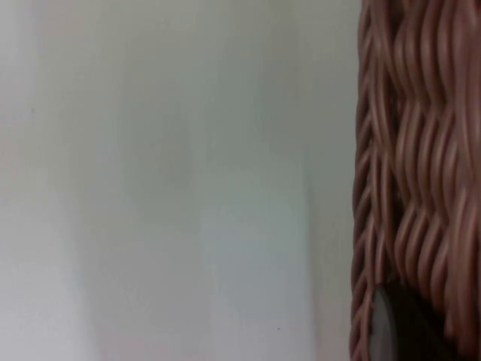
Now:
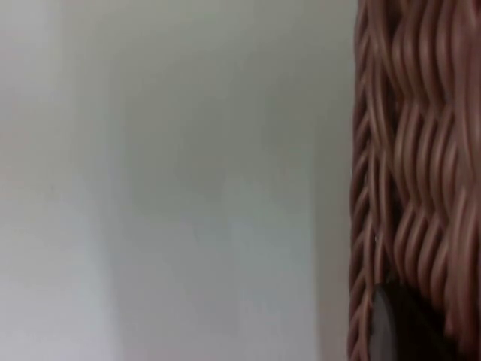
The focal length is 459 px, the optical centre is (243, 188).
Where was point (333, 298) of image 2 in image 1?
[306, 241]
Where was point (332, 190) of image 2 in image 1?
[305, 136]
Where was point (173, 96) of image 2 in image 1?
[152, 35]
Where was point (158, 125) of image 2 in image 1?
[136, 62]
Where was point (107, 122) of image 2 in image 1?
[87, 55]
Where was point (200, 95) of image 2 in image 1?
[177, 35]
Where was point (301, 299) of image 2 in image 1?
[274, 240]
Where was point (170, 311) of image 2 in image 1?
[149, 243]
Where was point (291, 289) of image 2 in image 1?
[265, 230]
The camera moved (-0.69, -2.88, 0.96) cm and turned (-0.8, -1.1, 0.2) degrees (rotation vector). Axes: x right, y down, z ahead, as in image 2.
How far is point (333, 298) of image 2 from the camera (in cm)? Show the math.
Match in image 1: (306, 241)
Lens distortion: small
Corrected for the turn = (306, 241) rotated by (0.8, 1.1, -0.2) degrees = (315, 234)
Disparity in y = 234 − 298 = -64 px
Pixels from centre = 234 − 188 = 46 px
Depth = (focal length × move down − pixels from centre × move ahead) ÷ disparity = (459 × (-2.88) − 46 × 0.96) ÷ (-64) = (-1321.92 − 44.16) ÷ (-64) = -1366.08 ÷ (-64) = 21.3 cm
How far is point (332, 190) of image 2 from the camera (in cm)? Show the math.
Match in image 1: (305, 136)
Lens distortion: small
Corrected for the turn = (305, 136) rotated by (0.8, 1.1, -0.2) degrees = (314, 129)
Disparity in y = 129 − 190 = -61 px
Pixels from centre = 129 − 188 = -59 px
Depth = (focal length × move down − pixels from centre × move ahead) ÷ disparity = (459 × (-2.88) − (-59) × 0.96) ÷ (-61) = (-1321.92 − (-56.64)) ÷ (-61) = -1265.28 ÷ (-61) = 20.7 cm
